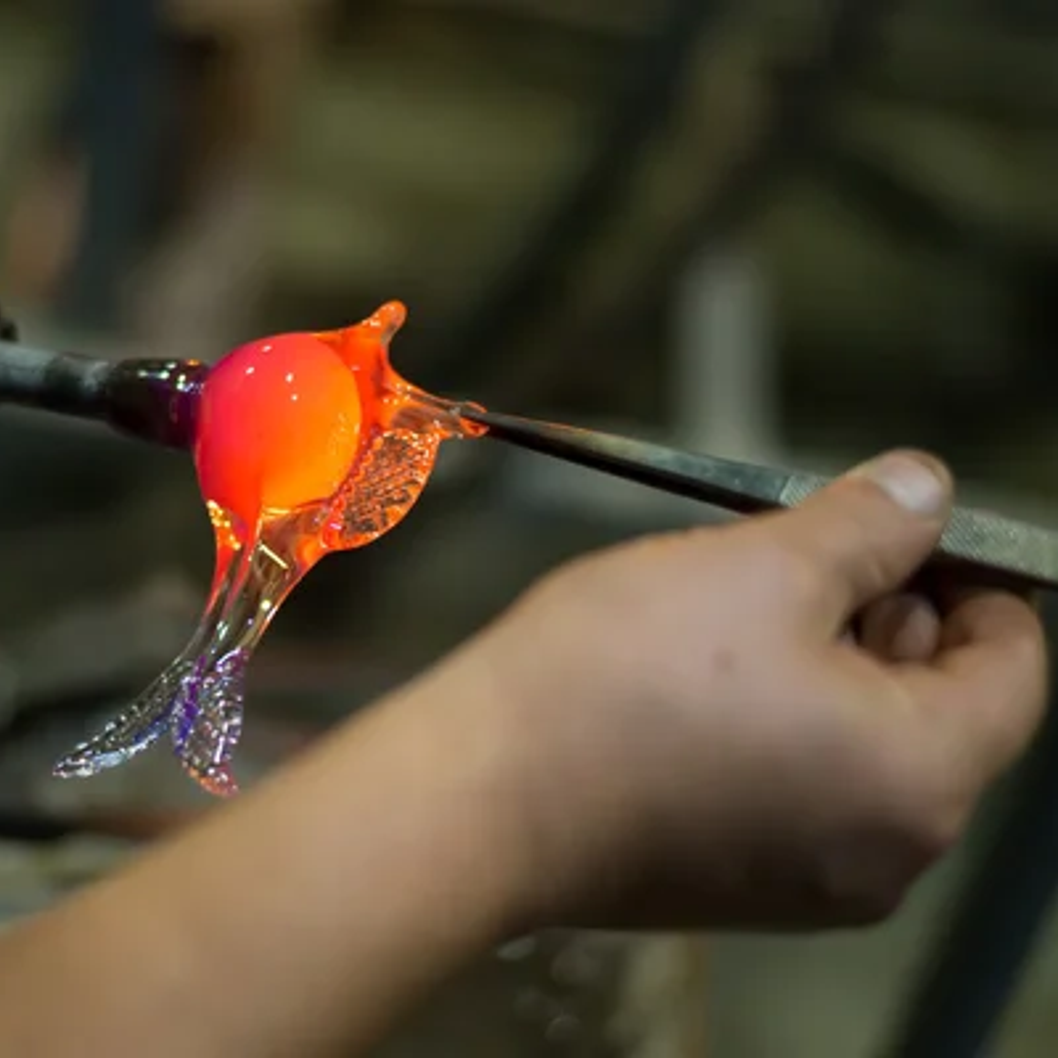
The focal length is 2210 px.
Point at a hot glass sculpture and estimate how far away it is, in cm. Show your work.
Position in the image: (279, 514)
Endpoints: (93, 773), (390, 302)
Size in the image = sqrt((390 - 93)^2 + (773 - 302)^2) = 557 px
Real size ≈ 11.2 cm
Distance from the camera = focal length * real size / size in the image = 2210 * 11.2 / 557 = 44.4 cm
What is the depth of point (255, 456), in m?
0.43
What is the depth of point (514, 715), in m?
0.42
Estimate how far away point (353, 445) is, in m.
0.45
